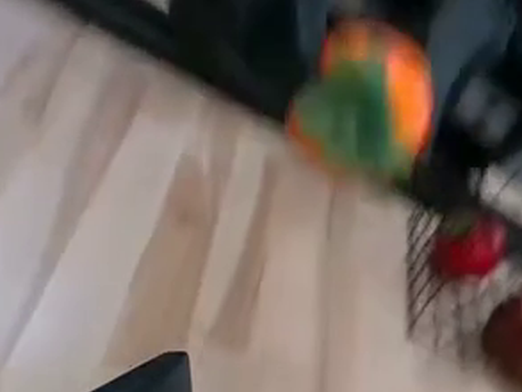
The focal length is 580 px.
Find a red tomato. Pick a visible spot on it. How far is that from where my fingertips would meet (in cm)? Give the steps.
Where the fingertips would meet: at (399, 381), depth ≈ 10.9 cm
Red tomato: at (471, 237), depth ≈ 54.8 cm
Forward = object depth - fingertip depth = 54.8 - 10.9 = 43.9 cm
Right of the fingertips ≈ 11.1 cm
Down from the fingertips ≈ -6.1 cm
Total distance = sqrt(forward^2 + right^2 + down^2) = sqrt(43.9^2 + 11.1^2 + (-6.1)^2) = 45.7 cm
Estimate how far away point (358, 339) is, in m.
0.459
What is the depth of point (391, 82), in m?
0.121
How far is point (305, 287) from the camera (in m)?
0.460
